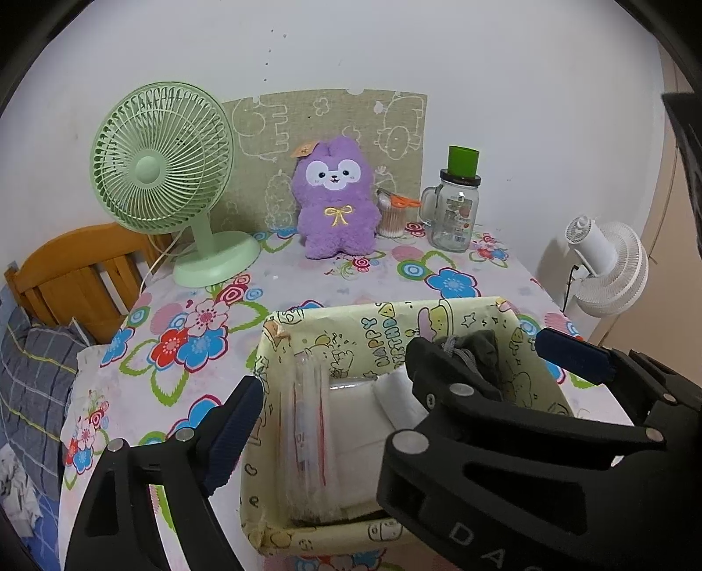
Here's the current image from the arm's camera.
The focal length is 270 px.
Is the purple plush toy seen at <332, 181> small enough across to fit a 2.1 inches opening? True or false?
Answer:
false
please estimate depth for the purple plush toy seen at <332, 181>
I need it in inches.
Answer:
15.6
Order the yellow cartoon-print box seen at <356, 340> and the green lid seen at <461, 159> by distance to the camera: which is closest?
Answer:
yellow cartoon-print box
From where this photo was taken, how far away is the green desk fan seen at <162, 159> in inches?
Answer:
8.6
